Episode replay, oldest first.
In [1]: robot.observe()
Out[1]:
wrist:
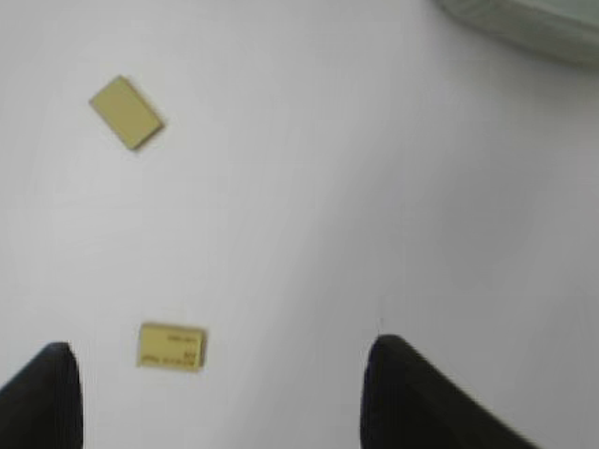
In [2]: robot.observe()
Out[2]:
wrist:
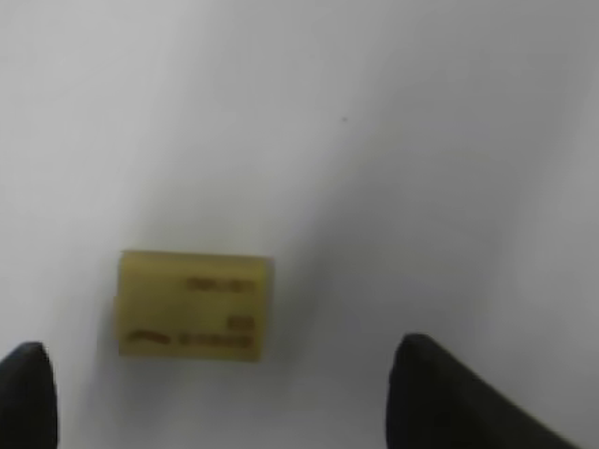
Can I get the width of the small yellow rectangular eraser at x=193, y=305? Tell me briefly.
22 millimetres or so.
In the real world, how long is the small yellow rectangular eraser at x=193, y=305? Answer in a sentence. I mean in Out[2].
It's 33 millimetres long.
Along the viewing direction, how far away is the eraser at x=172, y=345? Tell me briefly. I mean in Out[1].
About 337 millimetres.
